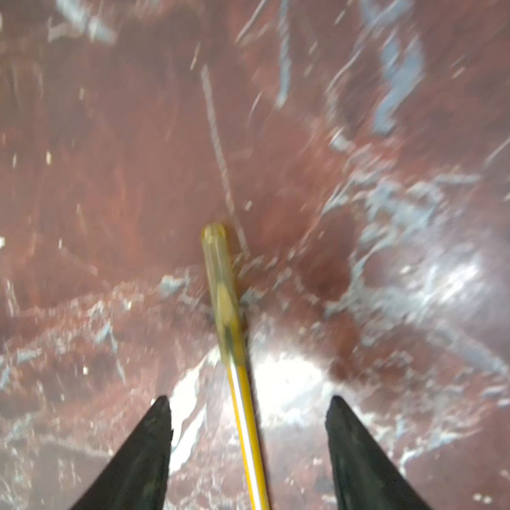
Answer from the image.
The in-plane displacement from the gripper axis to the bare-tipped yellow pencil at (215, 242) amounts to 1.3 cm to the left and 4.0 cm up.
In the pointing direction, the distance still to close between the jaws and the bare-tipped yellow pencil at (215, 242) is 3.4 cm.
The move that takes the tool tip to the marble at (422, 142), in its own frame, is 5.0 cm to the right, 7.4 cm up and 2.7 cm forward.
